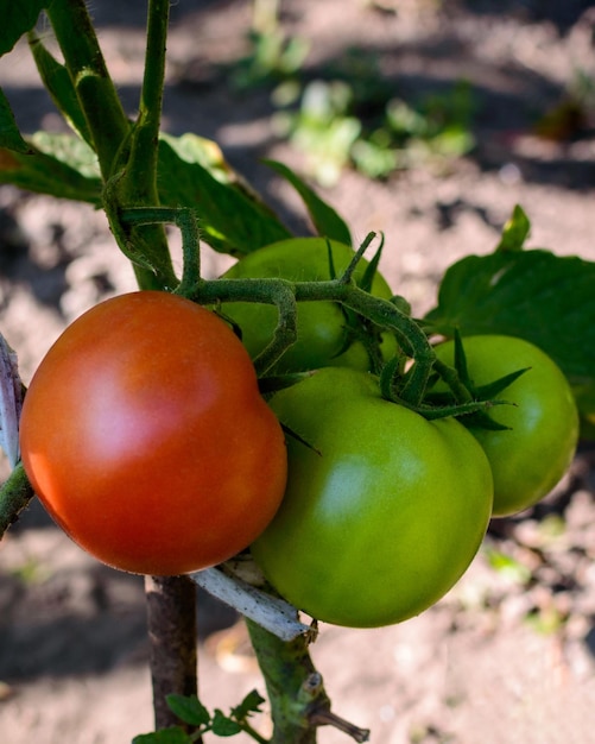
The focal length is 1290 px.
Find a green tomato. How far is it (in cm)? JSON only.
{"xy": [371, 503], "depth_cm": 36.4}
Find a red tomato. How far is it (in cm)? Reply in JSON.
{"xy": [153, 436], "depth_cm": 33.2}
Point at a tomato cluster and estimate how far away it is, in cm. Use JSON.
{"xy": [305, 491], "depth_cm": 37.0}
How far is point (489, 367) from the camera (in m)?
0.437
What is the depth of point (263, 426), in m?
0.346
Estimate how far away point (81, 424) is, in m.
0.333
